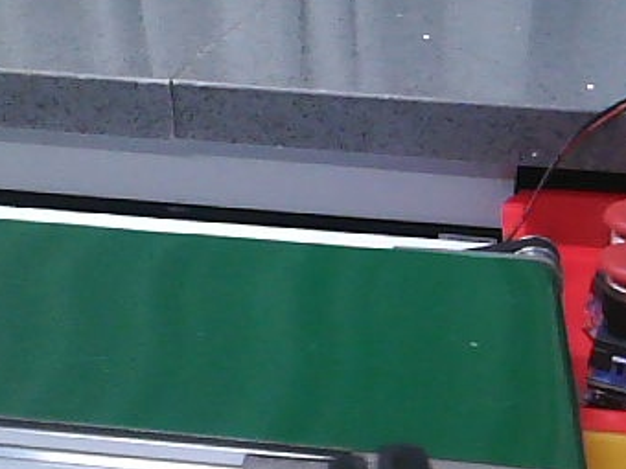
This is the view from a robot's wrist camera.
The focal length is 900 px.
Operator: How far does the camera sit from the green conveyor belt at (153, 333)? Reply in plain English.
Robot: Approximately 35.5 centimetres.
Operator: How far does the camera sit from pixel (107, 313)? Reply in plain English.
Robot: Approximately 36.8 centimetres.
Operator: How far does the camera sit from pixel (288, 146)? Reply in plain English.
Robot: Approximately 57.6 centimetres.
Operator: How far does the camera sit from pixel (361, 223)? Reply in plain English.
Robot: Approximately 60.9 centimetres.
Operator: How far does the camera sit from pixel (17, 302)? Reply in plain English.
Robot: Approximately 37.5 centimetres.
Operator: How far does the camera sit from pixel (350, 100)? Reply in plain English.
Robot: Approximately 55.5 centimetres.
Operator: If I'm looking through this camera, how far away is pixel (319, 68)? Reply in plain English.
Robot: Depth: 60.0 centimetres.
Operator: Estimate depth: pixel (512, 348). Reply in plain English.
Robot: Roughly 34.3 centimetres.
